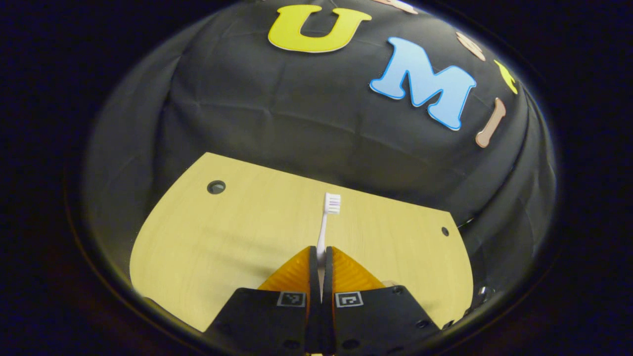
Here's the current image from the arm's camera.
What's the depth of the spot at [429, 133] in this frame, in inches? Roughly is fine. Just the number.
19
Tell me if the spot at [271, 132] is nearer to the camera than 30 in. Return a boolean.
true
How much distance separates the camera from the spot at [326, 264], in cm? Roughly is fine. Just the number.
11
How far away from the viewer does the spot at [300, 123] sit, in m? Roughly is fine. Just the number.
0.53
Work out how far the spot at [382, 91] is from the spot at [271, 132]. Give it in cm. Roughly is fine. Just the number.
44
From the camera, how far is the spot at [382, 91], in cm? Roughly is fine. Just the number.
43
